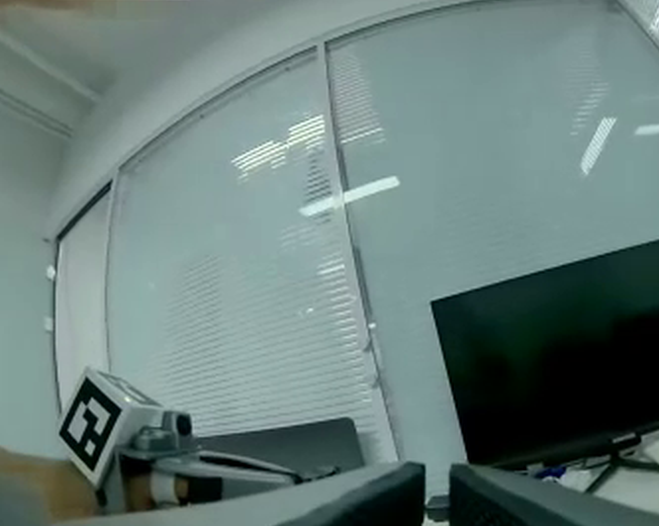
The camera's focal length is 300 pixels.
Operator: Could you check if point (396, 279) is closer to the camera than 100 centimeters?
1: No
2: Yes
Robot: 2: Yes
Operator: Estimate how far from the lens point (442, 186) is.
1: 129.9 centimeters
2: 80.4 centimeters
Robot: 2: 80.4 centimeters
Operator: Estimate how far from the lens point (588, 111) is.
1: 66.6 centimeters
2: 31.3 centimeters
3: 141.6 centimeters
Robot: 1: 66.6 centimeters
